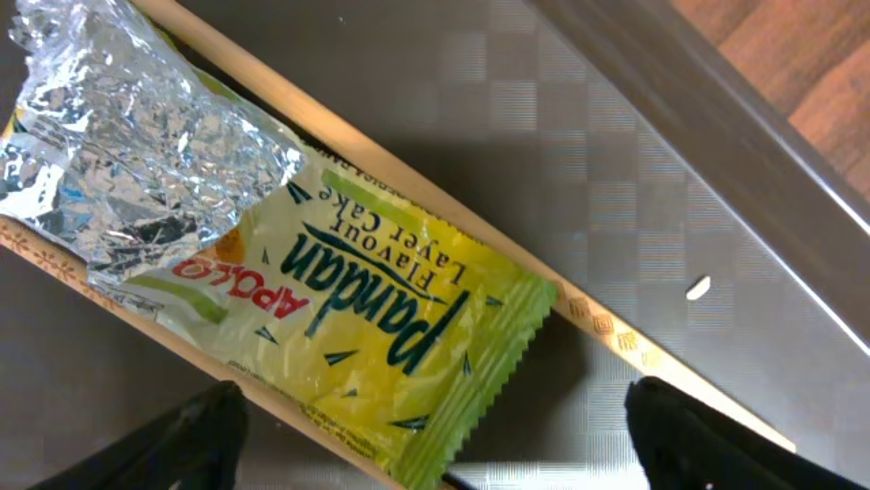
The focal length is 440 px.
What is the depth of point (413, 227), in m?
0.104
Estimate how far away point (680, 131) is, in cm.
11.3
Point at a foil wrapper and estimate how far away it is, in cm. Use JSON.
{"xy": [140, 155], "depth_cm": 9.5}
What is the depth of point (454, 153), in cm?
11.2
